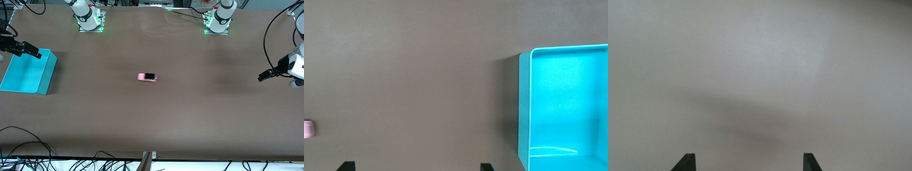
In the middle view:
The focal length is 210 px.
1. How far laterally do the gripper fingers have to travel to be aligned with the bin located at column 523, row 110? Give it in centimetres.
right 24.2
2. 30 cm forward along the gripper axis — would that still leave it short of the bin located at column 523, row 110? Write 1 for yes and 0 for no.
1
